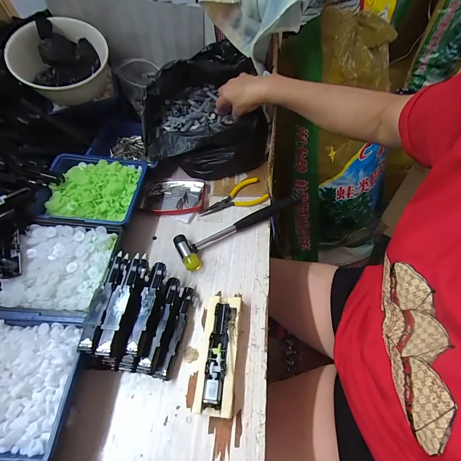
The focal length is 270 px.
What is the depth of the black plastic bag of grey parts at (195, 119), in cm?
53.1
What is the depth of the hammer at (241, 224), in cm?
45.5
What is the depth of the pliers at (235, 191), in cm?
48.9
